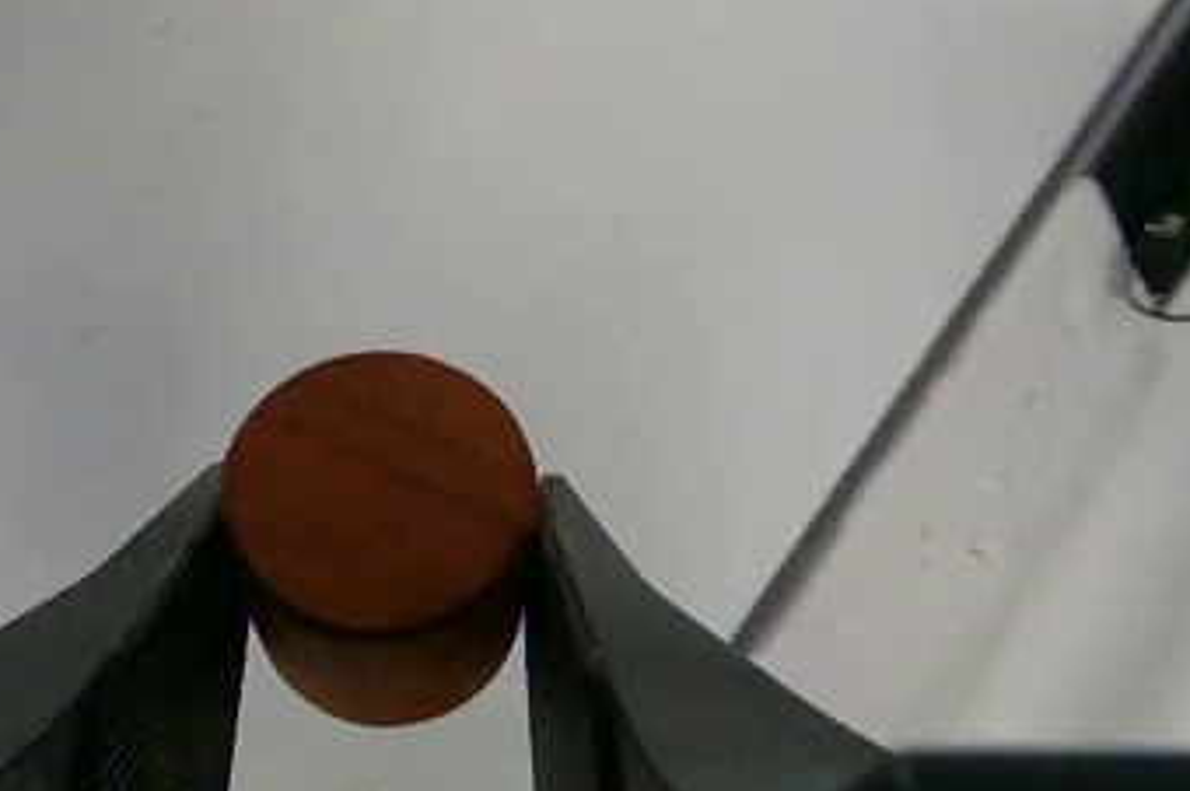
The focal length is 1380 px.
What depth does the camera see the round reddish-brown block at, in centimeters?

approximately 12.9 cm

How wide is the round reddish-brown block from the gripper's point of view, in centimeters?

approximately 2.8 cm

